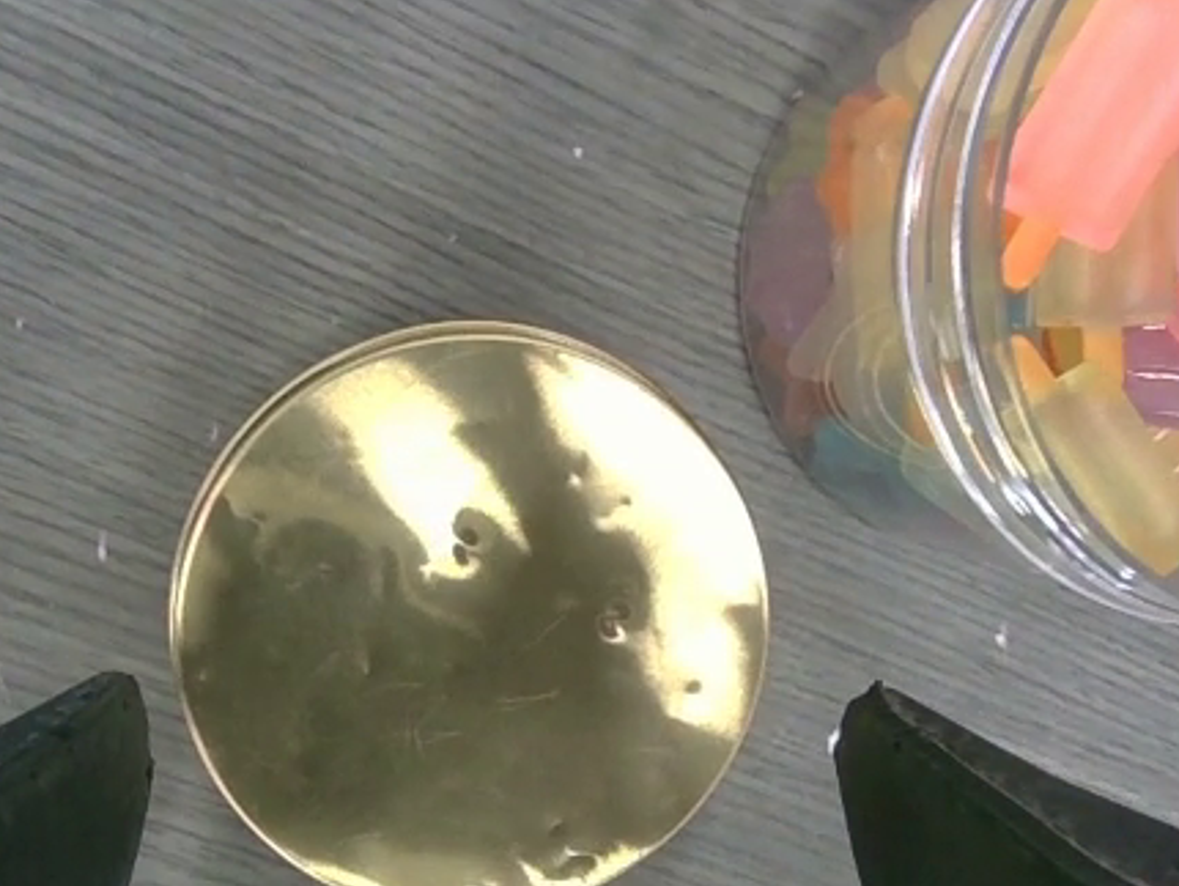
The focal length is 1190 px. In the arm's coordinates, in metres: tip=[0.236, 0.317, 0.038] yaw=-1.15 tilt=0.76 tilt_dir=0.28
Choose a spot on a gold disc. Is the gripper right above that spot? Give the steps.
Gold disc: at (467, 618)
Spot straight below the gripper: (478, 689)
Error right in the picture ≈ -0.001 m
Error up in the picture ≈ 0.010 m
Picture right, in the arm's axes = (cos(yaw), sin(yaw)) = (cos(-1.15), sin(-1.15)) = (0.408, -0.913)
Picture up, in the arm's axes = (-sin(yaw), cos(yaw)) = (0.913, 0.408)
Move = error right · picture right + error up · picture up = -0.001 · (0.408, -0.913) + 0.010 · (0.913, 0.408) = (0.009, 0.005) m
Goal = tip + move = (0.236, 0.317) + (0.009, 0.005) = (0.245, 0.322) m
Distance to move = √(0.009² + 0.005²) = 0.010 m
Lined up (within 0.02 m)? 0.010 < 0.02, so yes
